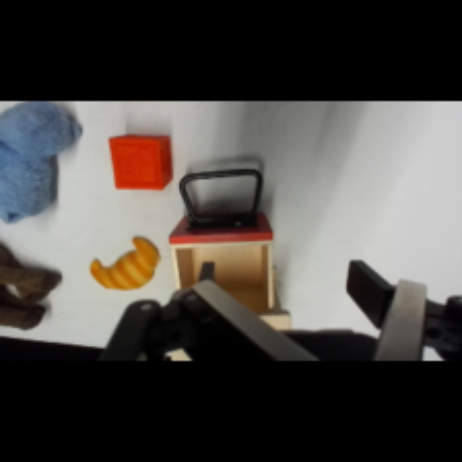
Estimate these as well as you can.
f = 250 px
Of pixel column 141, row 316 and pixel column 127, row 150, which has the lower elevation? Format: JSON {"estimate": "pixel column 127, row 150"}
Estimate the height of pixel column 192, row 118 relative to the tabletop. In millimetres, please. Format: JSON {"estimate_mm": 0}
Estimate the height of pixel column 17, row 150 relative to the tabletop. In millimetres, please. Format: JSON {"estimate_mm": 46}
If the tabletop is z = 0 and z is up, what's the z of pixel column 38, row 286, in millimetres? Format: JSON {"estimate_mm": 23}
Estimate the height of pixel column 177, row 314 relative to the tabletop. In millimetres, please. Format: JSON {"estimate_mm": 259}
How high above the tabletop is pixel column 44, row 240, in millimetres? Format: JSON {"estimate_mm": 0}
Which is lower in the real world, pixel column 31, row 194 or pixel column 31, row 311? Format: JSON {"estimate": "pixel column 31, row 311"}
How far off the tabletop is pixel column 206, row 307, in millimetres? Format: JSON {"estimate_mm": 261}
